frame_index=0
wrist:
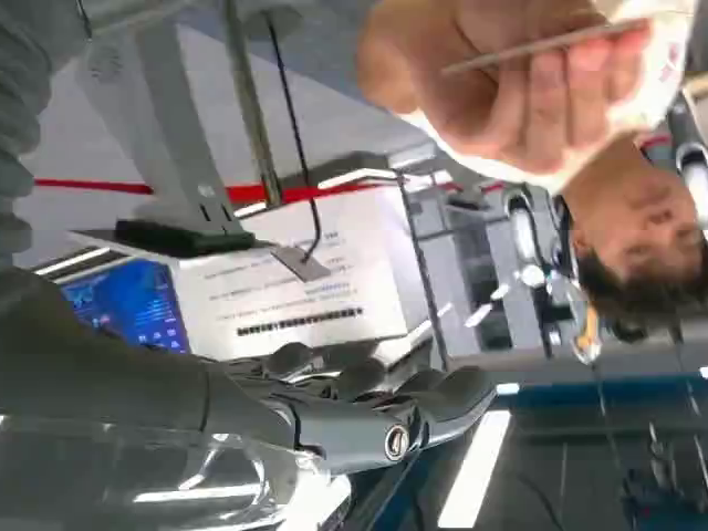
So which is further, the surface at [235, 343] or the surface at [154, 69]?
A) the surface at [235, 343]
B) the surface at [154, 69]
A
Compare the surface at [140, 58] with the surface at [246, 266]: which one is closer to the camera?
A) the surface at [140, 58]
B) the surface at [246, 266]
A
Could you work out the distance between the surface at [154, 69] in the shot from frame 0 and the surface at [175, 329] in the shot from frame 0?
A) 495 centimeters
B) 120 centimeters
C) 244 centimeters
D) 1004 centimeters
A
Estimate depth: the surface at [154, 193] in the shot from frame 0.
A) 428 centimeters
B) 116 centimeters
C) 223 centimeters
B
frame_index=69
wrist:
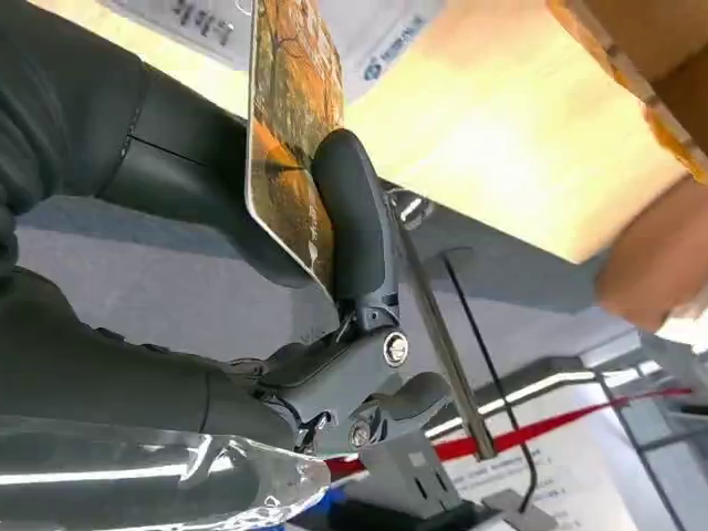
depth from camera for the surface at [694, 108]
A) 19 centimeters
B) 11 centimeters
A
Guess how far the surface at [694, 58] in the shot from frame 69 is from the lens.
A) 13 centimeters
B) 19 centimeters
B
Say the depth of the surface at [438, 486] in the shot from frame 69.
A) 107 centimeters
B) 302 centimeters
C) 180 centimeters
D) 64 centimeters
A
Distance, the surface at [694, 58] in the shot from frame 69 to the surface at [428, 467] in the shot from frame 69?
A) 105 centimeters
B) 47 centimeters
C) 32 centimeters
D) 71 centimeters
A
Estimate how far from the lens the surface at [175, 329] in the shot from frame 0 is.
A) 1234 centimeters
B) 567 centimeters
B
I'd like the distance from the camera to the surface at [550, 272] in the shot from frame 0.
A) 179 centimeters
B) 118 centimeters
A
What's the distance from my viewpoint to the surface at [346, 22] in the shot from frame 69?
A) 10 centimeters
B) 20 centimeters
B
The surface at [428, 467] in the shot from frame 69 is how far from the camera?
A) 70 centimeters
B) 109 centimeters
B
